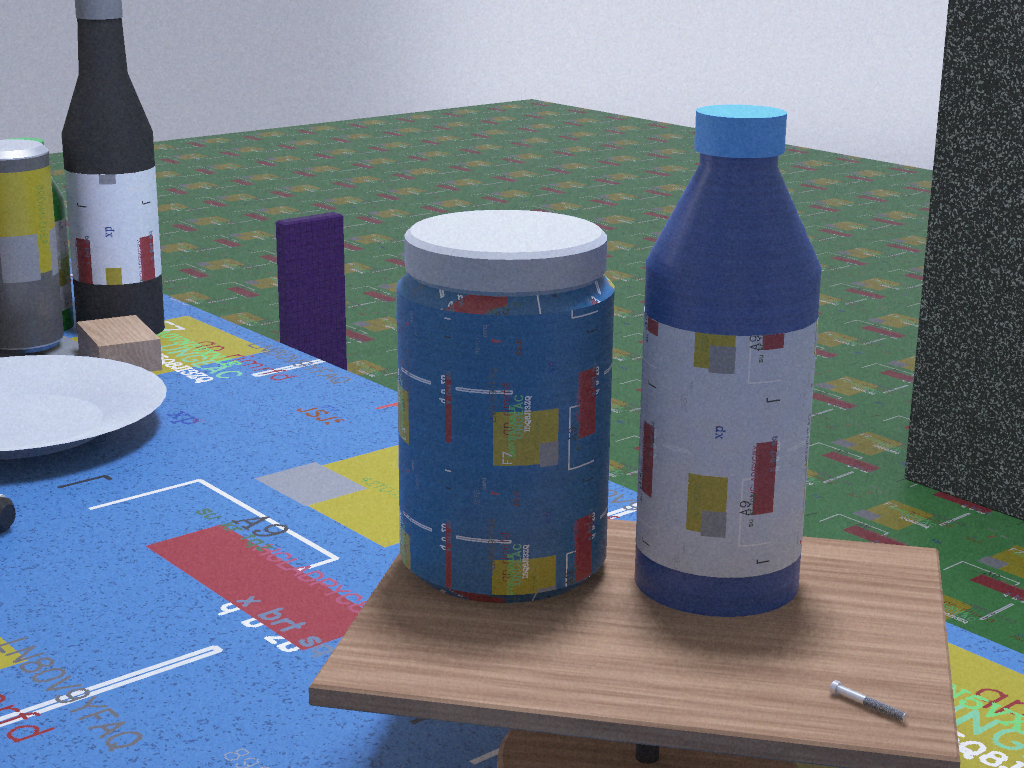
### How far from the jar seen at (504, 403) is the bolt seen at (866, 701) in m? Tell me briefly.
I get 0.150 meters.

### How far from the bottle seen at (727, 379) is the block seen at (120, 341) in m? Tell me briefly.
I get 0.588 meters.

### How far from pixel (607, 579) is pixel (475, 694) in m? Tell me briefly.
I get 0.097 meters.

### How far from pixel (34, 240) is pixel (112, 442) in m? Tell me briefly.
I get 0.198 meters.

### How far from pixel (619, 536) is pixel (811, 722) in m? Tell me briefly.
I get 0.148 meters.

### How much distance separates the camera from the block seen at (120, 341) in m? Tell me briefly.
1.022 meters or so.

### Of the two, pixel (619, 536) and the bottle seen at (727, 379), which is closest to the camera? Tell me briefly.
That would be the bottle seen at (727, 379).

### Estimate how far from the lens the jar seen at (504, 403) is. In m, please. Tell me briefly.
Its depth is about 0.536 meters.

